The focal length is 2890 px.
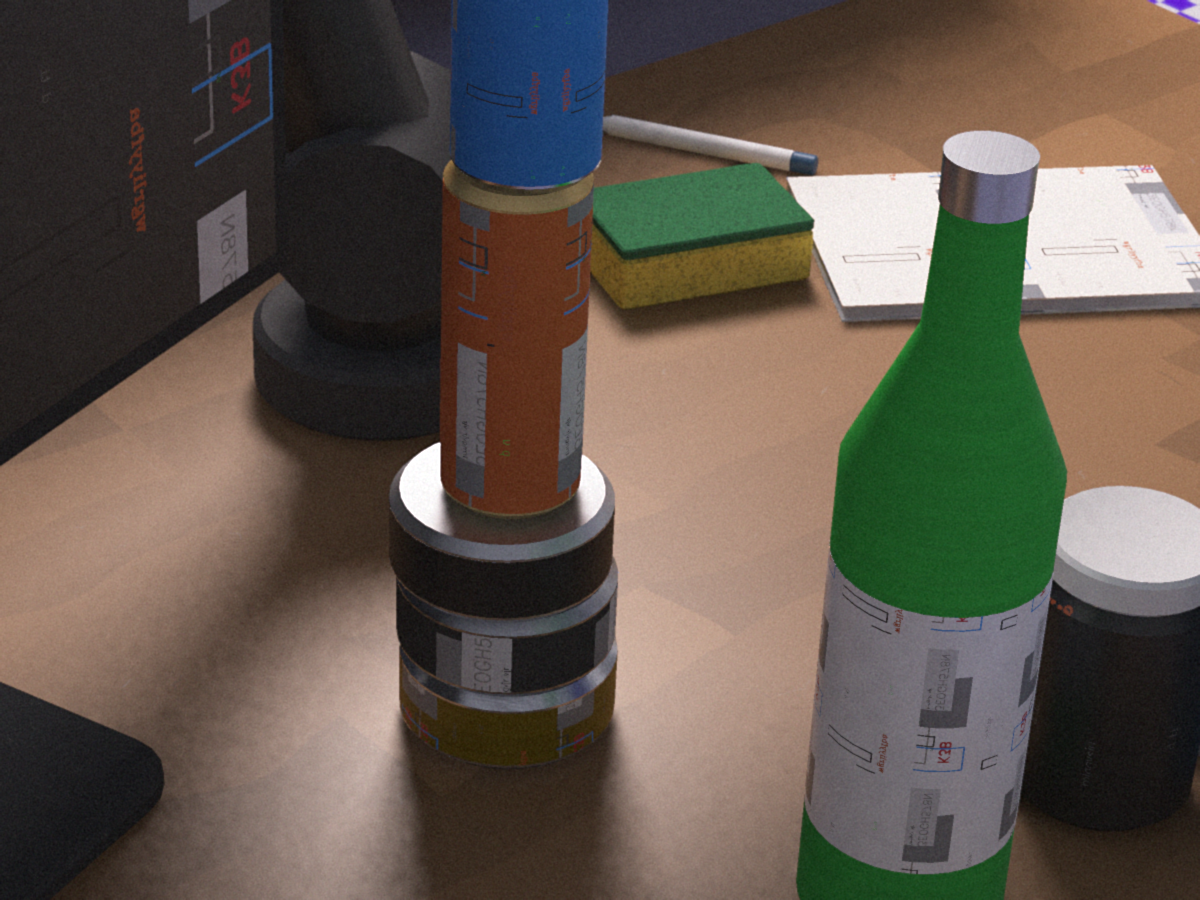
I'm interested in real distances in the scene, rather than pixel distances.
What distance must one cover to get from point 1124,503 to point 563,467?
209mm

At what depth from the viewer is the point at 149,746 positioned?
3.657 feet

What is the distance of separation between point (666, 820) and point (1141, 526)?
20.8 cm

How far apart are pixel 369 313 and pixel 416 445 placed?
6.7 cm

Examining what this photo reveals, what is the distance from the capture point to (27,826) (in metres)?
1.06

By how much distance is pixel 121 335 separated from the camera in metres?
1.11

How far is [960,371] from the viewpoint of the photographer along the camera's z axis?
3.026 feet

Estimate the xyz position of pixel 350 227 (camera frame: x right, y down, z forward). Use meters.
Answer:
(-0.108, -0.096, 1.254)

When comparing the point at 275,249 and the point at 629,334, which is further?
the point at 629,334

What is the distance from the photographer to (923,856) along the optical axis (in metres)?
1.00

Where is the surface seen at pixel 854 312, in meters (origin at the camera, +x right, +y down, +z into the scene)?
(0.124, -0.067, 1.412)

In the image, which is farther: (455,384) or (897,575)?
(455,384)

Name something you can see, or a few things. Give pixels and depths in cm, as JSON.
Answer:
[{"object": "pen", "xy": [711, 144], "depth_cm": 155.1}]

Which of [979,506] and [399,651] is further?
[399,651]

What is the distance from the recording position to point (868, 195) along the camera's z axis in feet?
4.94

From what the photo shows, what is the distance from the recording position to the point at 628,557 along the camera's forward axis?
123.5 centimetres

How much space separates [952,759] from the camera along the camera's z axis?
98.2 centimetres

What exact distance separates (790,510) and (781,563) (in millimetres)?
42
